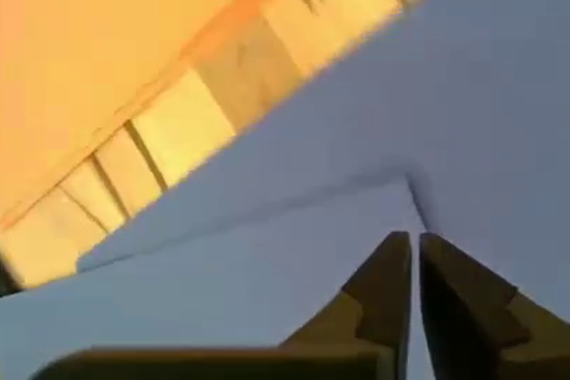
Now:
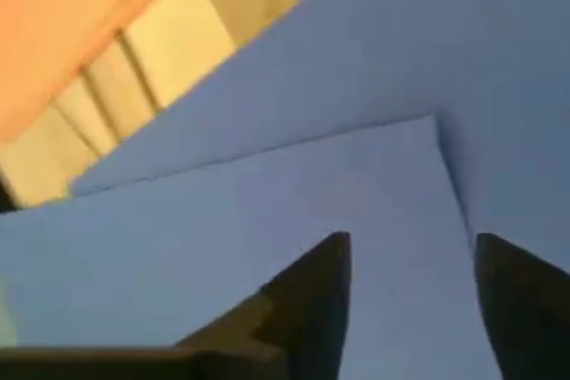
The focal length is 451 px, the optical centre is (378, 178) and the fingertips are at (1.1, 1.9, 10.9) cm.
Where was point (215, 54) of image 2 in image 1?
[217, 139]
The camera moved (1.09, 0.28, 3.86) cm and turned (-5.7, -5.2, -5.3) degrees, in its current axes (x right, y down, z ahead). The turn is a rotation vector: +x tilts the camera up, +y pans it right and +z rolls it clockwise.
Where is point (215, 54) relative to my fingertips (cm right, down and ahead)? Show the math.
Match in image 1: (217, 139)
Lens distortion: small
Without the rotation = (217, 139) rotated by (5.7, 5.2, 5.3) degrees = (266, 82)
Disparity in x = 266 − 215 = 51 px
Pixels from centre = 266 − 378 = -112 px
Depth = (focal length × move right − pixels from centre × move ahead) ÷ disparity = (451 × 1.09 − (-112) × 3.86) ÷ 51 = (491.59 − (-432.32)) ÷ 51 = 923.91 ÷ 51 = 18.1 cm
Right of the camera = (x − centre x) × depth ÷ focal length = (215 − 378) × 18.1 ÷ 451 = -6.5 cm
Down from the camera = (y − centre y) × depth ÷ focal length = (54 − 178) × 18.1 ÷ 451 = -5.0 cm
From the fingertips = (right, down, depth) − fingertips = (-6.5, -5.0, 18.1) − (1.1, 1.9, 10.9) = (-7.6, -6.9, 7.2) cm
If I closed now, would that point be between the fingertips? no
